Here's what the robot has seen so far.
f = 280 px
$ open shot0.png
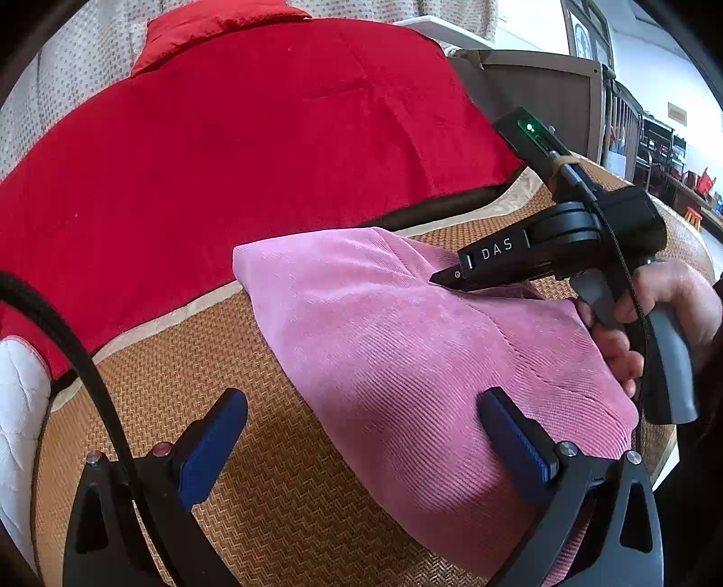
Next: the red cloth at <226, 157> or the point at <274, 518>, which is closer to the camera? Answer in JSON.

{"estimate": "point at <274, 518>"}

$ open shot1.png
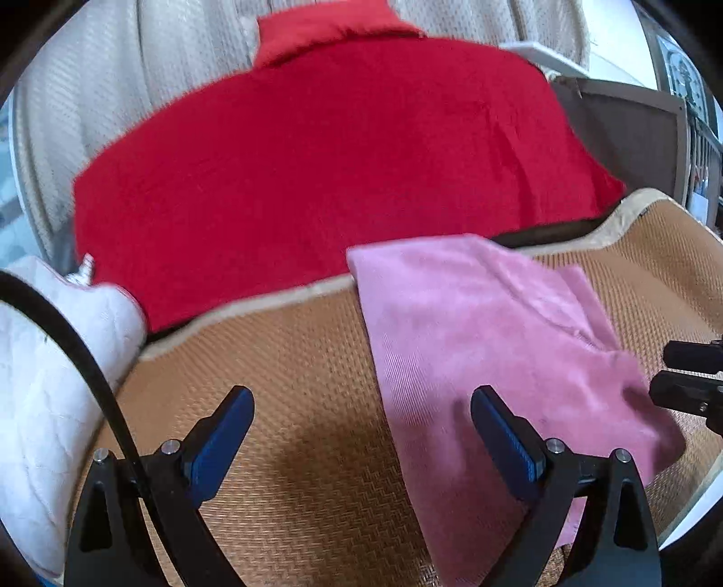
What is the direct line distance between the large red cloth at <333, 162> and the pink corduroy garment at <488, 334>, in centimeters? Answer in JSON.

{"estimate_cm": 40.9}

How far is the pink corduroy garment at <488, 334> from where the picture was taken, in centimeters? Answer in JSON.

{"estimate_cm": 16.4}

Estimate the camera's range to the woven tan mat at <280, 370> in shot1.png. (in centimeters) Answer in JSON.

{"estimate_cm": 29.6}

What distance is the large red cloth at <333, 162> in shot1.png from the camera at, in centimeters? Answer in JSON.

{"estimate_cm": 43.8}

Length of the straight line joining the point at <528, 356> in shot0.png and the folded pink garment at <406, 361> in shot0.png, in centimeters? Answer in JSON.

{"estimate_cm": 6.4}

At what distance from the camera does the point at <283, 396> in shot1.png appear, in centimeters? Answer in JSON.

{"estimate_cm": 26.7}

